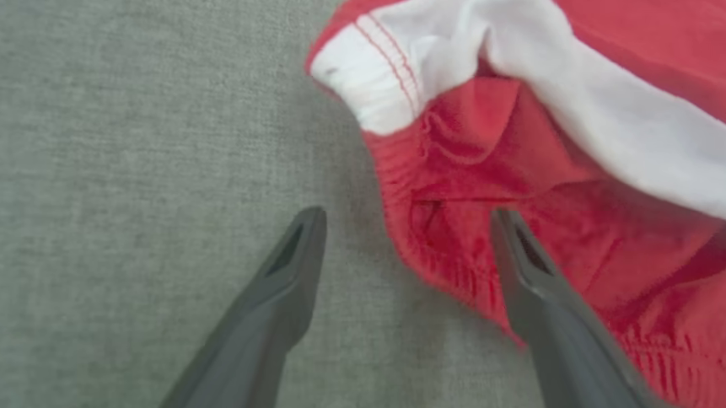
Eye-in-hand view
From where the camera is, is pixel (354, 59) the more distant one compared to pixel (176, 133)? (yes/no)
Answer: No
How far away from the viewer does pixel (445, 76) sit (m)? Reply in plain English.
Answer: Estimated at 0.096 meters.
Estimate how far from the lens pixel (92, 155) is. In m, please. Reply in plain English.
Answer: The depth is 0.108 meters.
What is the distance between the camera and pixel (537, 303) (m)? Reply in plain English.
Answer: Roughly 0.077 meters from the viewpoint.
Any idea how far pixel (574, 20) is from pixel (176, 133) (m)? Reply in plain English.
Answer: About 0.121 meters.
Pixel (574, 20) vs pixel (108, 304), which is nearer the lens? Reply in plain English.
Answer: That would be pixel (108, 304).
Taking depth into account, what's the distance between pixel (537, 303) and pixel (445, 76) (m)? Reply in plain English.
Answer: Estimated: 0.055 meters.
